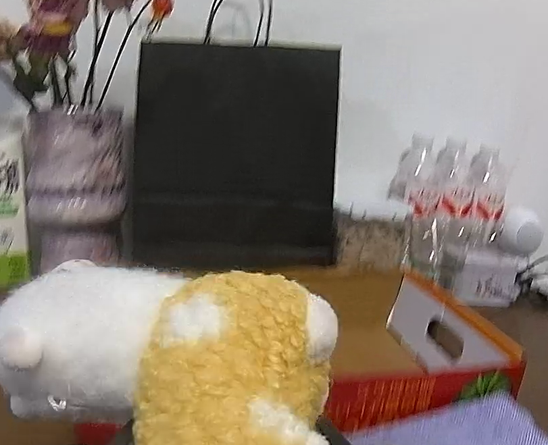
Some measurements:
<question>How much is the distance from pixel (119, 141) to pixel (61, 350)? Measure in inches.</question>
<answer>21</answer>
<question>How much is the distance from pixel (326, 201) to pixel (499, 70)? Measure in inches.</question>
<answer>16</answer>
<question>How much is the distance from pixel (435, 206) to pixel (405, 429)? Measure in inches.</question>
<answer>19</answer>
<question>Pixel (119, 141) — depth? Measure in inches.</question>
<answer>25</answer>
<question>What is the depth value of pixel (499, 70)? Measure in inches.</question>
<answer>30</answer>
<question>Is it pixel (383, 321) or pixel (61, 350) that's closer to the camera?</question>
<answer>pixel (61, 350)</answer>
<question>Check: pixel (326, 201) nearer than 16in to camera? Write 1 for yes and 0 for no.</question>
<answer>0</answer>
<question>What's the depth to pixel (405, 429)? Measure in inches.</question>
<answer>12</answer>
